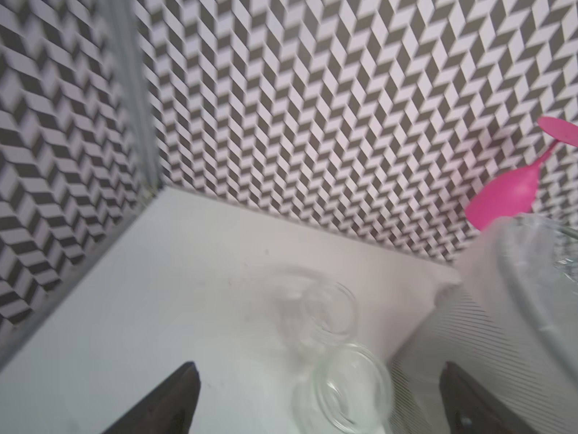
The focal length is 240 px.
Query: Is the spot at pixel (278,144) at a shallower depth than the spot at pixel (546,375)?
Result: nope
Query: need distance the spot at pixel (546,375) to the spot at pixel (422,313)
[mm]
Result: 369 millimetres
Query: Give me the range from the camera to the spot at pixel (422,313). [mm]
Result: 474 millimetres
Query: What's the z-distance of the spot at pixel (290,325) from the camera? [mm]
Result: 389 millimetres
